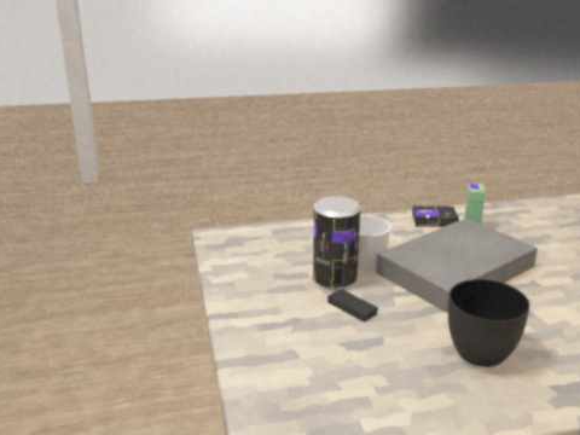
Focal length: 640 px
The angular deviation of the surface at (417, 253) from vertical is 90°.
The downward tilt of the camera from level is 25°.
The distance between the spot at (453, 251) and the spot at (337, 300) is 21cm.
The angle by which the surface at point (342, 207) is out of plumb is 89°.
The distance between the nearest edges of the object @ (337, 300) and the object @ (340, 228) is 1cm.
